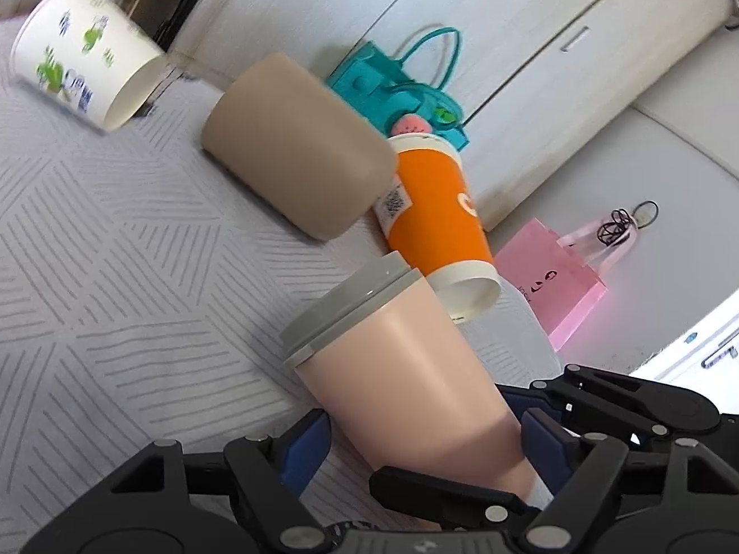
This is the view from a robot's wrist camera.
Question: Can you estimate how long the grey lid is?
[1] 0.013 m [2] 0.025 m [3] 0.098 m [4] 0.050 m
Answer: [4]

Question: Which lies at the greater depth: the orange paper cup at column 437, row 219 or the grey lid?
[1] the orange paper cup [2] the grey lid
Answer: [1]

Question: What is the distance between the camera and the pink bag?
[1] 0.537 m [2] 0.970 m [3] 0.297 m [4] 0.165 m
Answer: [2]

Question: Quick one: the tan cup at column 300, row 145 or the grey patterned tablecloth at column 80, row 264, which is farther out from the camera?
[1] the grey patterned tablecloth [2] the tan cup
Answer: [2]

